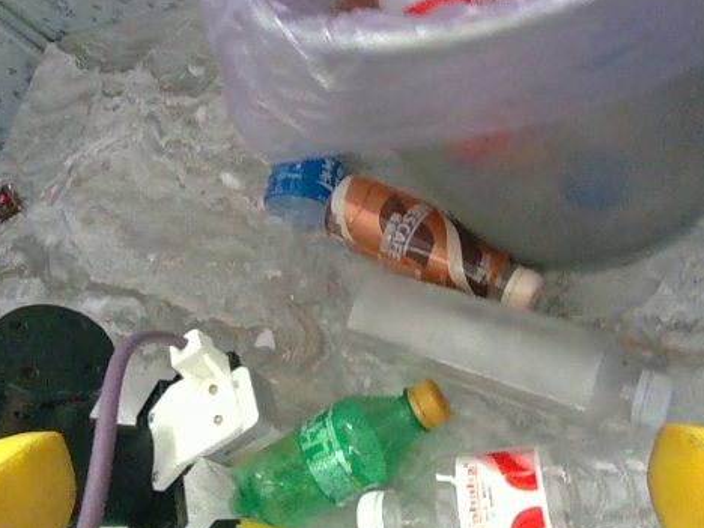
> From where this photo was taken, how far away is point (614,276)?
~39.7 centimetres
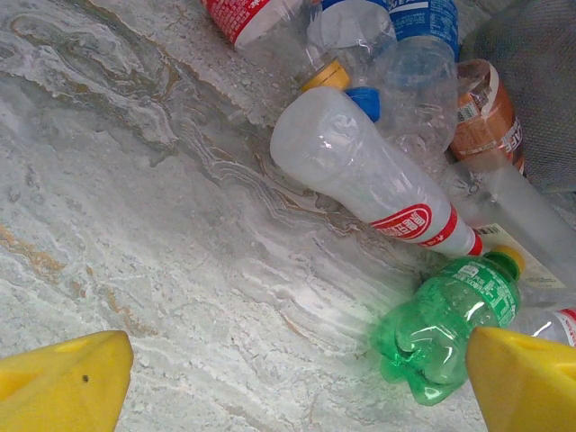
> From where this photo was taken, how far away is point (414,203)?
~22.4 centimetres
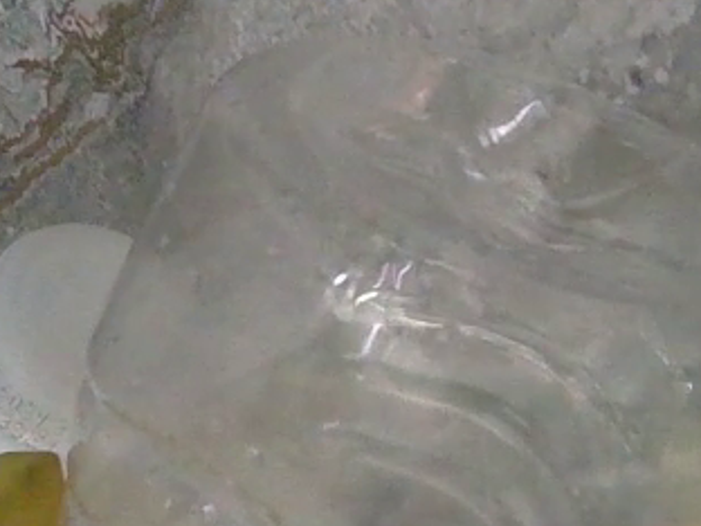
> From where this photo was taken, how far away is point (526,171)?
~10.8 centimetres
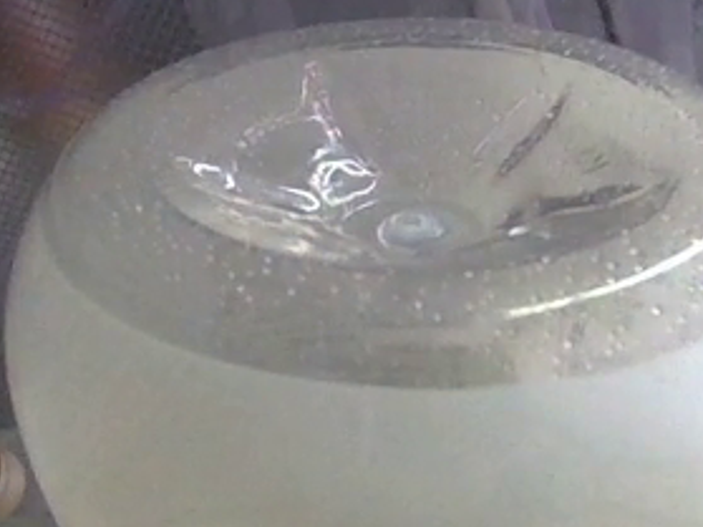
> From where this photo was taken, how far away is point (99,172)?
~7.5 centimetres
